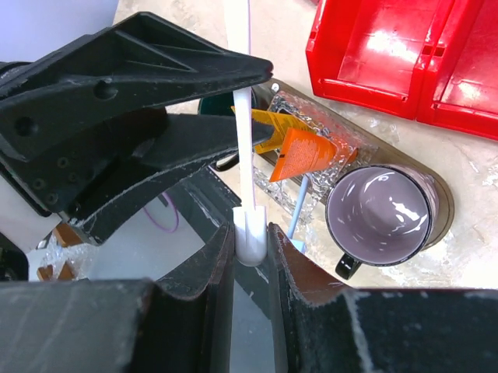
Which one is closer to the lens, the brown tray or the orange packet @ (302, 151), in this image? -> orange packet
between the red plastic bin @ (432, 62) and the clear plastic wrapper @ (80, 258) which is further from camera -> clear plastic wrapper
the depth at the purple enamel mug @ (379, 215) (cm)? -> 33.6
